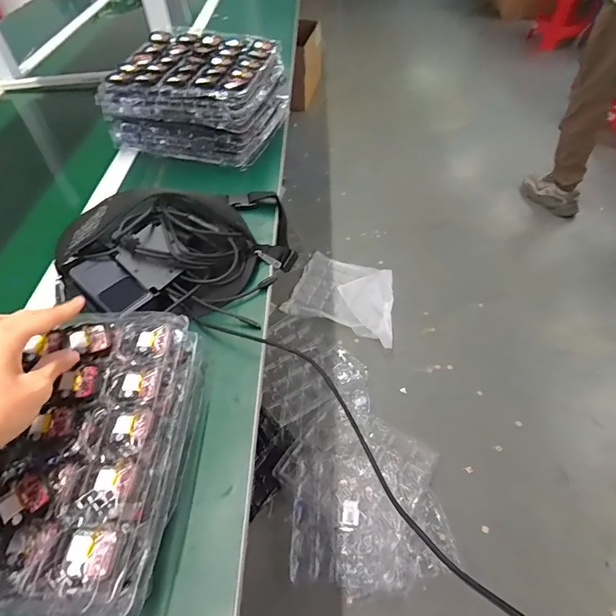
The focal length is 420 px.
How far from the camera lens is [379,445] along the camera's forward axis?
3.663ft

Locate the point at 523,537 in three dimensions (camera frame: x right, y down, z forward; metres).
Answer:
(0.515, 0.549, 1.000)

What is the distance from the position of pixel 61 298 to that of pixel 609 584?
1.23m

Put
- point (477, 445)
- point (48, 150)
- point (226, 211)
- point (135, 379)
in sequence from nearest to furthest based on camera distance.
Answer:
point (135, 379) → point (226, 211) → point (477, 445) → point (48, 150)

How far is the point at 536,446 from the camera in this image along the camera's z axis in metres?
1.09

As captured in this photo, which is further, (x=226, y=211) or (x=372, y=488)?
(x=372, y=488)

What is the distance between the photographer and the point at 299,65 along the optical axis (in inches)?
96.23

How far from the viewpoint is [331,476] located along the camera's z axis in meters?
1.07

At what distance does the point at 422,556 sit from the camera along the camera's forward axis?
973 mm

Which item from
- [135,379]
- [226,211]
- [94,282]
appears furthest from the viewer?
[226,211]

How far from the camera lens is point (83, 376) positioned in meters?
0.40

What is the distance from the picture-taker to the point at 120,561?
0.32 m

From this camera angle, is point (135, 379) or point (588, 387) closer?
point (135, 379)

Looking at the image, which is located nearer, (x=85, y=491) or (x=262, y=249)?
(x=85, y=491)

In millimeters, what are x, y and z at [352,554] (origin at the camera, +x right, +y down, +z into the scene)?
(104, 577, 980)

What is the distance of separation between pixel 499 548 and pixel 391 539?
0.843 feet

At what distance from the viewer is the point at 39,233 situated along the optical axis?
32.20 inches

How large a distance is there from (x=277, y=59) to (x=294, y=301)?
836 millimetres

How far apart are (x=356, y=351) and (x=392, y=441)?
341 millimetres

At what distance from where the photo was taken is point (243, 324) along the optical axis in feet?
1.81

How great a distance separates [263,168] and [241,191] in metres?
0.07

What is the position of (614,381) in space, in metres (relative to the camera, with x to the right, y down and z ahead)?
(0.983, 0.236, 1.341)

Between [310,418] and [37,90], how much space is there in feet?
3.92
